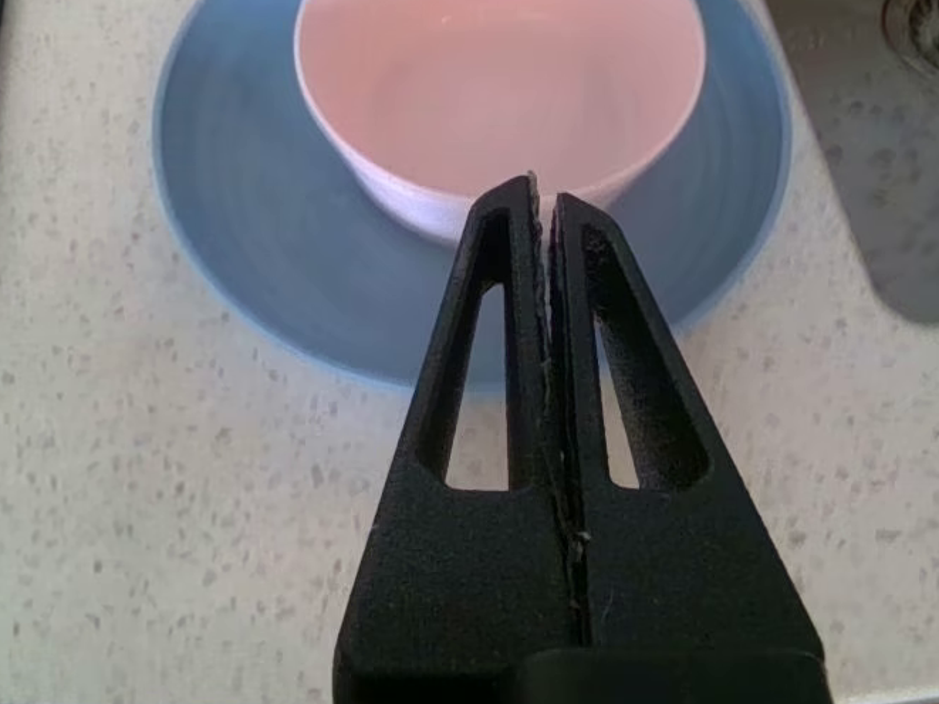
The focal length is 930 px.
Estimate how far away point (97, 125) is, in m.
0.32
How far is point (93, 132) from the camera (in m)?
0.32
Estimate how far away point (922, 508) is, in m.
0.26
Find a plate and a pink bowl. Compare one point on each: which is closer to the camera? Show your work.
Plate: pixel (331, 276), depth ≈ 27.8 cm
Pink bowl: pixel (502, 41), depth ≈ 31.9 cm
Depths: 27.8 < 31.9
Answer: plate
